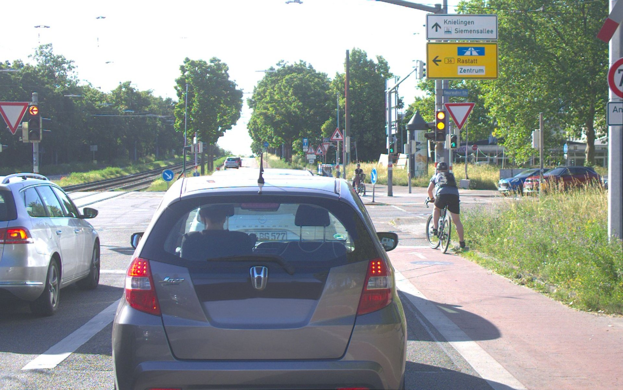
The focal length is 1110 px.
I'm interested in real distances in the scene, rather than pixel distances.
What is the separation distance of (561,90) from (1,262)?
67.1 meters

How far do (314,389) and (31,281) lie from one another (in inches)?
230

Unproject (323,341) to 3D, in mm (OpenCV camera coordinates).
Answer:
(72, 794, 5910)

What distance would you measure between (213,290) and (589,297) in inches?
307

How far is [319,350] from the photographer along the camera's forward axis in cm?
590

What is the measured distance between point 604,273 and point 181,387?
8.00 meters

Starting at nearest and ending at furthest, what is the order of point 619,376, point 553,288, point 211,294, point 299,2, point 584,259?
1. point 211,294
2. point 619,376
3. point 584,259
4. point 553,288
5. point 299,2

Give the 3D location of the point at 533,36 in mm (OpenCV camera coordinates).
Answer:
(15044, -10268, 74712)

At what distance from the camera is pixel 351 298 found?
19.4 ft

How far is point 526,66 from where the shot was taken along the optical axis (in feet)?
247

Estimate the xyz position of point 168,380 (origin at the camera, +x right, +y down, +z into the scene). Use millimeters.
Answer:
(-749, 996, 5912)

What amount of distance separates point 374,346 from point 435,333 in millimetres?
5016

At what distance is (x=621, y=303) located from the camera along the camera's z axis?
488 inches

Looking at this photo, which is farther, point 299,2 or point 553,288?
point 299,2

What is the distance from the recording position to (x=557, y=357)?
9456 millimetres

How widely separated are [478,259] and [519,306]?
21.5 feet

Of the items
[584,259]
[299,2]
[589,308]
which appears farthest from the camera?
[299,2]

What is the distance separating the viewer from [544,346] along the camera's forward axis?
1011 centimetres

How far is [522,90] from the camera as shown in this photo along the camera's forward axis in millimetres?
76564

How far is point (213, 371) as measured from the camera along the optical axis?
5.88m

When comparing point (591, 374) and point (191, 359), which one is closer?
point (191, 359)

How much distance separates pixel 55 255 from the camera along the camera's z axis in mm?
11542

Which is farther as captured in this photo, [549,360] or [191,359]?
[549,360]
